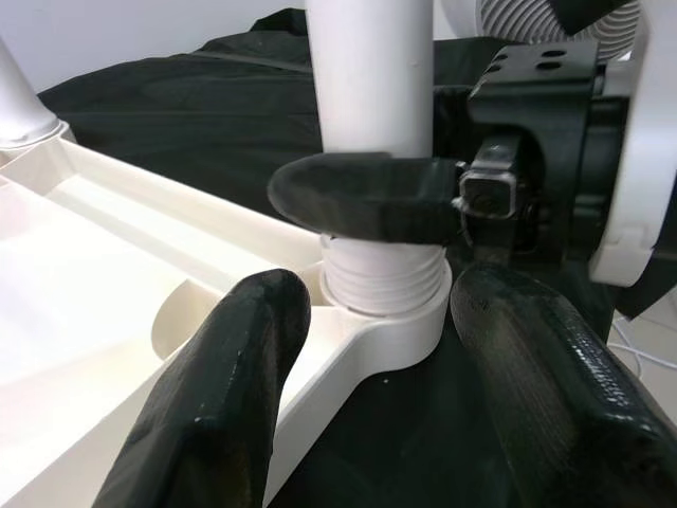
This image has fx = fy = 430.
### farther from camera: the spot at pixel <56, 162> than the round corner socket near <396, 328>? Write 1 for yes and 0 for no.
1

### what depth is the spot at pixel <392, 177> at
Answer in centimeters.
12.0

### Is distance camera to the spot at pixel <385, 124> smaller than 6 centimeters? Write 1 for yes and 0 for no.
0

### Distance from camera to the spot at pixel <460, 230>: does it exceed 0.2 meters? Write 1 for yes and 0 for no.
0

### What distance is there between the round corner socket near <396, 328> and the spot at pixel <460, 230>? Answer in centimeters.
6.9

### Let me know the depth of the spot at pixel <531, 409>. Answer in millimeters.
65

